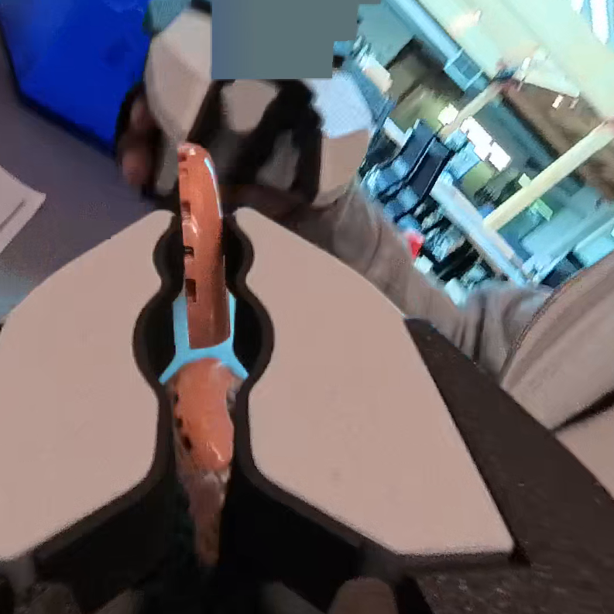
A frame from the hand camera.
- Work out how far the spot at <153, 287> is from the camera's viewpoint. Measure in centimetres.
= 10.0
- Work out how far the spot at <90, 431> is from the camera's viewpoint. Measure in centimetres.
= 7.5
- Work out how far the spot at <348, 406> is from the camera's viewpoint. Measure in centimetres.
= 8.3
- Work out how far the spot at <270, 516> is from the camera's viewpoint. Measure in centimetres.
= 7.3
